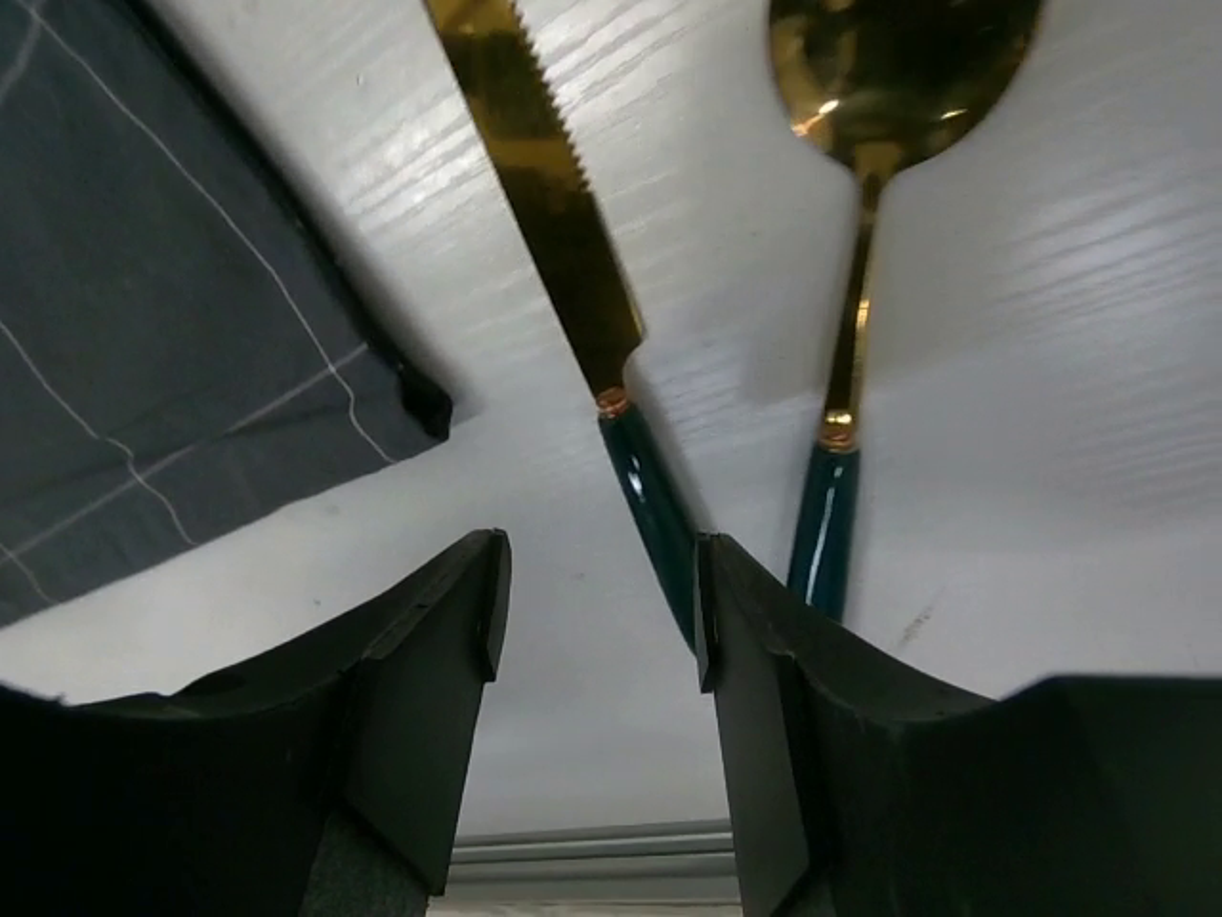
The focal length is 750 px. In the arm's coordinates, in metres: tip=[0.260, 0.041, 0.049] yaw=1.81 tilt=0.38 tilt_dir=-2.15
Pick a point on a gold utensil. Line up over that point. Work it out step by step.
Gold utensil: at (884, 81)
Going straight down, the gripper lands at: (641, 457)
Error right in the picture ≈ 0.041 m
Error up in the picture ≈ 0.082 m
Picture right, in the arm's axes = (cos(yaw), sin(yaw)) = (cos(1.81), sin(1.81)) = (-0.237, 0.972)
Picture up, in the arm's axes = (-sin(yaw), cos(yaw)) = (-0.972, -0.237)
Move = error right · picture right + error up · picture up = 0.041 · (-0.237, 0.972) + 0.082 · (-0.972, -0.237) = (-0.089, 0.020) m
Target = tip + move = (0.260, 0.041) + (-0.089, 0.020) = (0.171, 0.061) m
Length of the move = √((-0.089)² + 0.020²) = 0.091 m
Lined up to begin with (within 0.02 m)? 0.091 ≥ 0.02, so no
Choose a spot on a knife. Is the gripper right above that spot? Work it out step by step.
Knife: at (499, 71)
Going straight down, the gripper lands at: (641, 457)
Error right in the picture ≈ -0.028 m
Error up in the picture ≈ 0.081 m
Picture right, in the arm's axes = (cos(yaw), sin(yaw)) = (cos(1.81), sin(1.81)) = (-0.237, 0.972)
Picture up, in the arm's axes = (-sin(yaw), cos(yaw)) = (-0.972, -0.237)
Move = error right · picture right + error up · picture up = -0.028 · (-0.237, 0.972) + 0.081 · (-0.972, -0.237) = (-0.072, -0.046) m
Target = tip + move = (0.260, 0.041) + (-0.072, -0.046) = (0.188, -0.005) m
Length of the move = √((-0.072)² + (-0.046)²) = 0.085 m
Lined up (within 0.02 m)? 0.085 ≥ 0.02, so no
